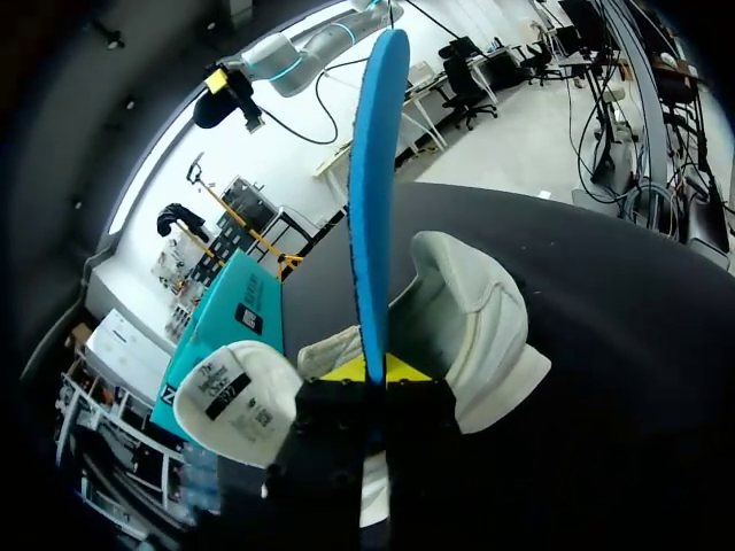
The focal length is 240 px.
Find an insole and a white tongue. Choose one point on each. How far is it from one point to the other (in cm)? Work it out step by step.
Insole: at (379, 172), depth ≈ 7.4 cm
White tongue: at (236, 396), depth ≈ 10.8 cm
Gap in the image plane ≈ 13.1 cm
Depth gap = 10.8 − 7.4 = 3.4 cm
Total distance = √(gap in the image plane² + depth gap²) = √(13.1² + 3.4²) = 13.5 cm
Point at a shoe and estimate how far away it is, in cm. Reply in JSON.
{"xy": [477, 334], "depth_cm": 10.0}
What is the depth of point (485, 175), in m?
1.71
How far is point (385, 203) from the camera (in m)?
0.08
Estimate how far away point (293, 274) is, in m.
0.62
